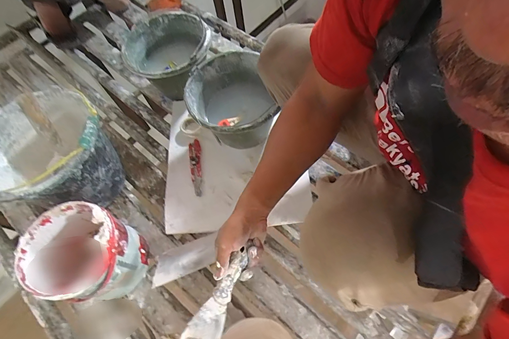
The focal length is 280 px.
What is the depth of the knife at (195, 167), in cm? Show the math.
Opposite edges: (194, 139), (197, 196)
Actual span parallel to the image plane ≈ 16.1 cm
Span in pixels = √((197 - 194)² + (196 - 139)²) = 57 px
Depth = focal length · actual span / span in pixels = 280 · 16.1 / 57 = 79.1 cm
